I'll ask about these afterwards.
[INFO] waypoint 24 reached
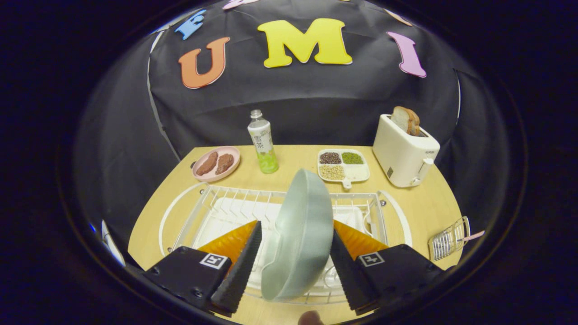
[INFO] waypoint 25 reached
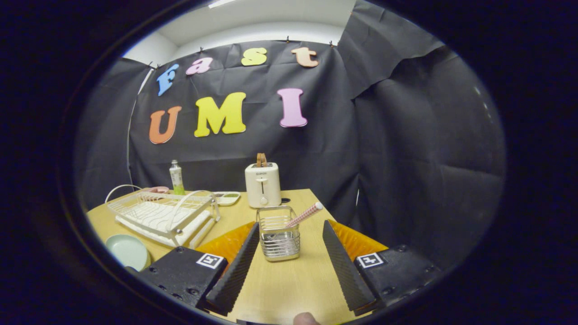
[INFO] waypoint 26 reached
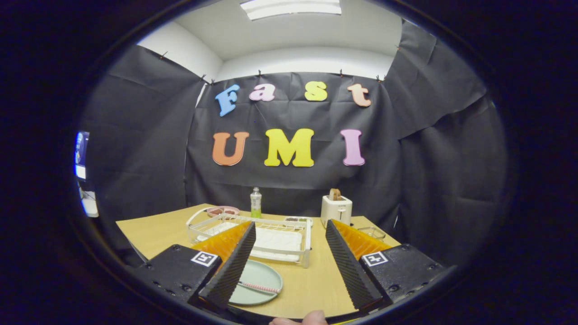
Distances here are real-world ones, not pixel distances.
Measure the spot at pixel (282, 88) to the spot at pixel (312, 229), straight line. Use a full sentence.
A string stretched from the spot at pixel (282, 88) to the spot at pixel (312, 229) would measure 122.4 centimetres.
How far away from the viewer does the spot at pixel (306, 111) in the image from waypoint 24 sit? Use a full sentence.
The spot at pixel (306, 111) in the image from waypoint 24 sits 55.0 centimetres from the camera.
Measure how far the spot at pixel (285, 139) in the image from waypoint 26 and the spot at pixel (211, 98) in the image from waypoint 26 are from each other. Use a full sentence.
Taking depth into account, the spot at pixel (285, 139) in the image from waypoint 26 and the spot at pixel (211, 98) in the image from waypoint 26 are 88.8 centimetres apart.
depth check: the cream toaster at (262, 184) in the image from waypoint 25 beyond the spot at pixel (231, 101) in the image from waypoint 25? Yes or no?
no
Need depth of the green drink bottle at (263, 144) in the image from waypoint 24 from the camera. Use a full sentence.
The image puts the green drink bottle at (263, 144) in the image from waypoint 24 at a depth of 40.1 centimetres.
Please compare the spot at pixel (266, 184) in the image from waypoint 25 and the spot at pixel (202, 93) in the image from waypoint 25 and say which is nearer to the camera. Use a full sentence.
Of the spot at pixel (266, 184) in the image from waypoint 25 and the spot at pixel (202, 93) in the image from waypoint 25, the shallower in depth is the spot at pixel (266, 184) in the image from waypoint 25.
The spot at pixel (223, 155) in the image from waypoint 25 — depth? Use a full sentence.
Looking through the camera, the spot at pixel (223, 155) in the image from waypoint 25 is about 76.8 centimetres away.
